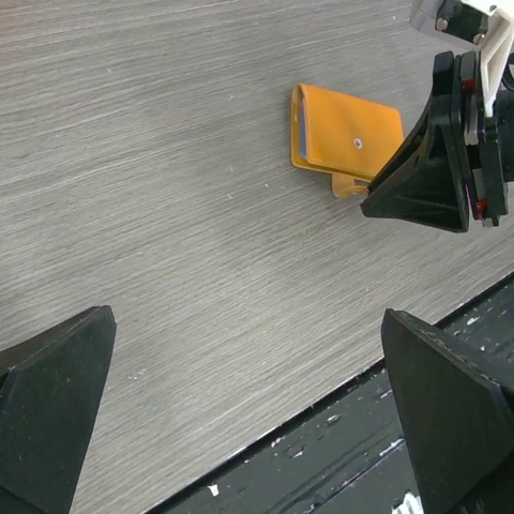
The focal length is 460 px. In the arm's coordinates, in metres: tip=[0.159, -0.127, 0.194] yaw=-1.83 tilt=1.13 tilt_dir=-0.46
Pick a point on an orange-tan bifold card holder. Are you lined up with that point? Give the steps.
Orange-tan bifold card holder: at (344, 127)
Where the gripper would land if lowered straight down: (140, 337)
Offset right in the picture ≈ 0.156 m
Offset up in the picture ≈ 0.177 m
Picture right, in the arm's axes = (cos(yaw), sin(yaw)) = (cos(-1.83), sin(-1.83)) = (-0.256, -0.967)
Picture up, in the arm's axes = (-sin(yaw), cos(yaw)) = (0.967, -0.256)
Move = offset right × picture right + offset up × picture up = 0.156 × (-0.256, -0.967) + 0.177 × (0.967, -0.256) = (0.131, -0.196) m
Goal = tip + move = (0.159, -0.127) + (0.131, -0.196) = (0.290, -0.323) m
Distance to move = √(0.131² + (-0.196)²) = 0.236 m
Lined up (within 0.02 m)? 0.236 ≥ 0.02, so no
